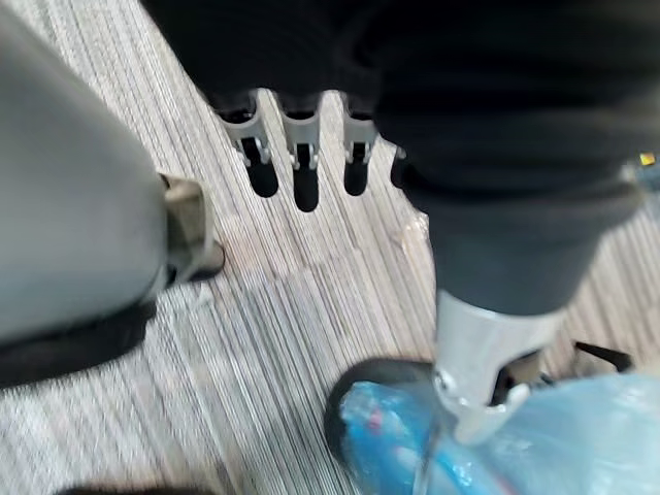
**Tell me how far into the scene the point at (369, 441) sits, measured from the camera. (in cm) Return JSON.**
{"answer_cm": 32}

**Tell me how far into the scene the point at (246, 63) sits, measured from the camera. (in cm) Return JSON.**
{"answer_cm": 6}

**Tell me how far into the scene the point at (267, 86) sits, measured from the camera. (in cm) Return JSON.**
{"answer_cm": 7}

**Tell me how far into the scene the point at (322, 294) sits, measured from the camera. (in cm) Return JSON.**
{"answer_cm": 46}

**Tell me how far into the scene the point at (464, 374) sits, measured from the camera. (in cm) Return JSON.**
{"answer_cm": 7}

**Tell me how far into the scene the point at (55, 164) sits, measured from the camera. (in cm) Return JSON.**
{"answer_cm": 7}

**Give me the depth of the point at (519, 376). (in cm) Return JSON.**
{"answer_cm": 7}

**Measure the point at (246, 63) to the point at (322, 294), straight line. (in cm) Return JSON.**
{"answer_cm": 41}

